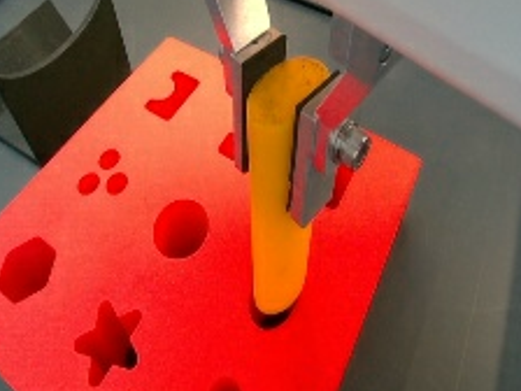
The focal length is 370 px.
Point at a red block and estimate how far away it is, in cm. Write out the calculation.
Position in the image: (112, 294)
Opposite edges: (5, 211), (340, 374)
Size in pixels = √((340 - 5)² + (374 - 211)²) = 373 px
True size ≈ 22.6 cm
Distance = focal length · true size / size in pixels = 370 · 22.6 / 373 = 22.4 cm
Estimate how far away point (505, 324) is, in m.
0.25
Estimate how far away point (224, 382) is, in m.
0.19
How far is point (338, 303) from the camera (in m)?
0.20
